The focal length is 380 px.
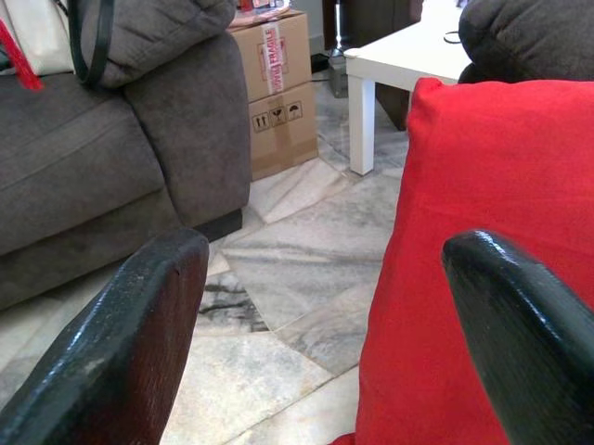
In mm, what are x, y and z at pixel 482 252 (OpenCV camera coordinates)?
(41, 7, 85)

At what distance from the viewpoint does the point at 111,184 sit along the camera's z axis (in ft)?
2.17

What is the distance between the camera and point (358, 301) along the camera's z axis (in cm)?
73.6

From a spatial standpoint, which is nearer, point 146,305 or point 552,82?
point 146,305

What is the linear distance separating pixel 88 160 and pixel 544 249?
63.9 cm

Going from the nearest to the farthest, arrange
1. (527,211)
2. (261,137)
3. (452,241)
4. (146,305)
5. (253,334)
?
1. (146,305)
2. (452,241)
3. (527,211)
4. (253,334)
5. (261,137)

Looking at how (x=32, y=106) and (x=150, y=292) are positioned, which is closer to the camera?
(x=150, y=292)

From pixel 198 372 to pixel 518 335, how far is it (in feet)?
2.24

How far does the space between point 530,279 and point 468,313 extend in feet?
0.07

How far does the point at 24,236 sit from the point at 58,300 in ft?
0.78

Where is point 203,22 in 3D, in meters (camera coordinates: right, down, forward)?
(-0.149, -0.311, 0.587)

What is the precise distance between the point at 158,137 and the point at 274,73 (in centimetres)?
37.2

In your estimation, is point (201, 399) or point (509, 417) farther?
point (201, 399)

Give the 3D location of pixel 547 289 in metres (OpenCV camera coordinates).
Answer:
(0.045, 0.012, 0.068)

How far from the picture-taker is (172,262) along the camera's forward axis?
3.00 inches

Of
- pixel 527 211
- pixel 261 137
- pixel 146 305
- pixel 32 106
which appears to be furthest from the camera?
pixel 261 137

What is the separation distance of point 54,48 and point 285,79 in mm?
492

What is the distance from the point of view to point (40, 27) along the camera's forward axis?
2.046 feet

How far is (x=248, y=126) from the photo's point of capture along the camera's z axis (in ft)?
2.50

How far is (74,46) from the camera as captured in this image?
620 mm

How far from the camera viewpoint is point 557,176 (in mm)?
250

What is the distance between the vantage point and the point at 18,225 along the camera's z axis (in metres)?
0.62

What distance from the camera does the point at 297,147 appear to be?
41.40 inches
